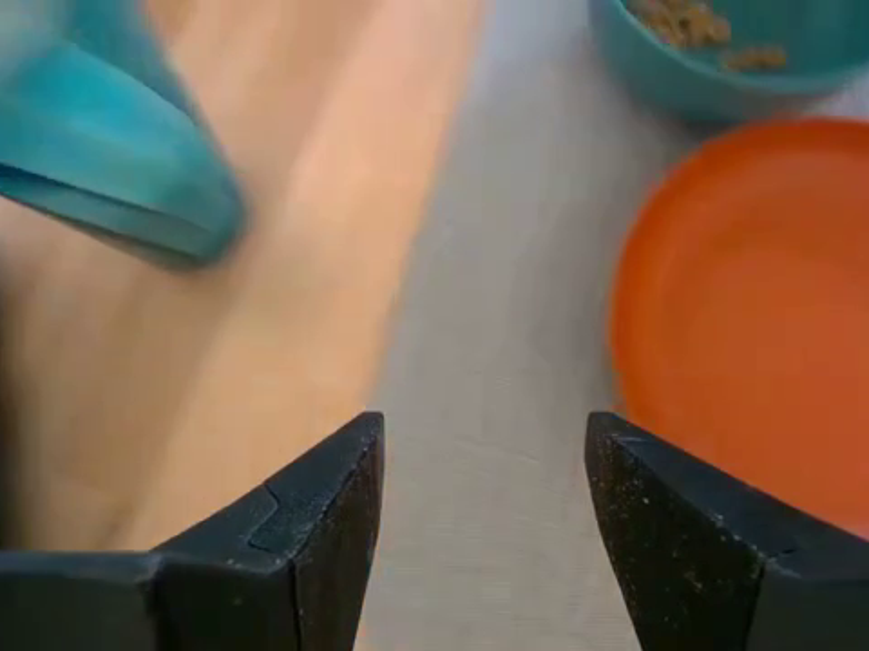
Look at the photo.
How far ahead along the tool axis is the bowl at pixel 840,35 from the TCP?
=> 20.1 cm
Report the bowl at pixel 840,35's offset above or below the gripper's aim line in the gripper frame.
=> up: 9.3 cm
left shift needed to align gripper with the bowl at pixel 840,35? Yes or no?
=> no
